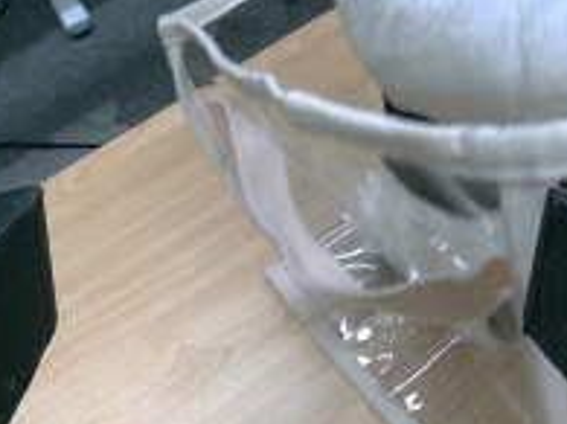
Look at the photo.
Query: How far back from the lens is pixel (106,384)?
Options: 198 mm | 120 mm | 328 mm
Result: 328 mm
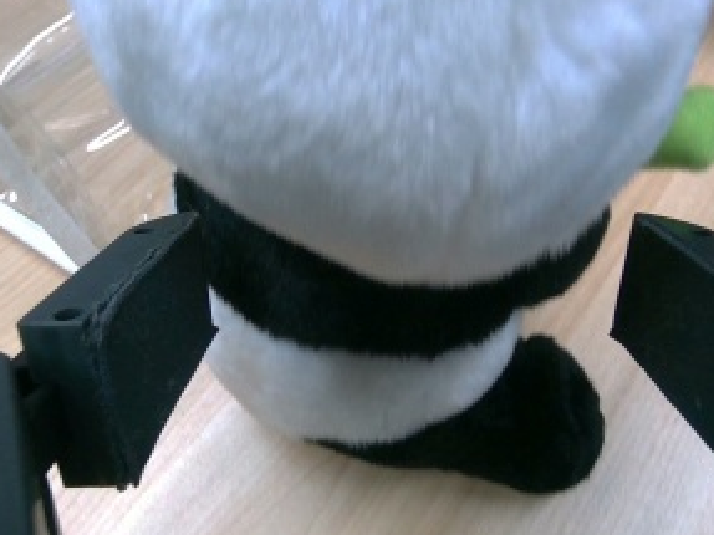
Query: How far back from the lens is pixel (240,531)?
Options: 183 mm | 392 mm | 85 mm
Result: 183 mm
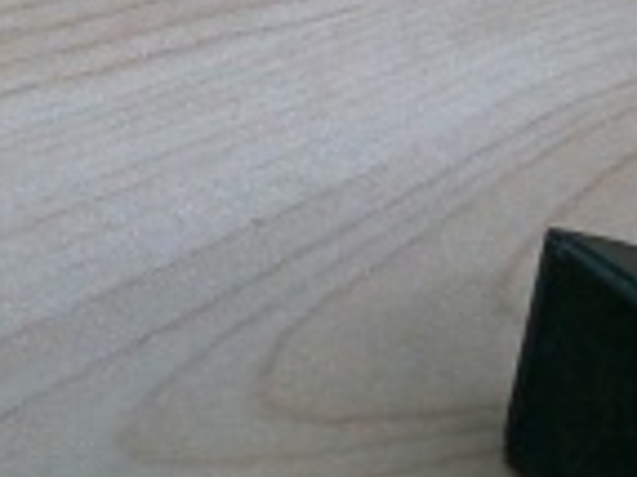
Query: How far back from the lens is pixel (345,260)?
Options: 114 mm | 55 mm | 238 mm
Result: 114 mm
